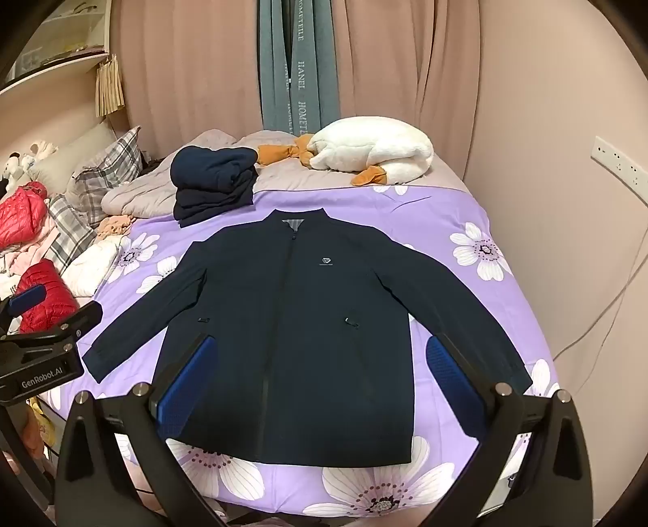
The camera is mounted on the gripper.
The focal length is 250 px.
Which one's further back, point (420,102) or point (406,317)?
Point (420,102)
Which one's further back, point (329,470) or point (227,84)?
Point (227,84)
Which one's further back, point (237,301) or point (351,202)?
Point (351,202)
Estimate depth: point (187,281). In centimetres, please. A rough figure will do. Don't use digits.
Fifty-four centimetres
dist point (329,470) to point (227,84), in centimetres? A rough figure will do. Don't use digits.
One hundred sixty-four centimetres
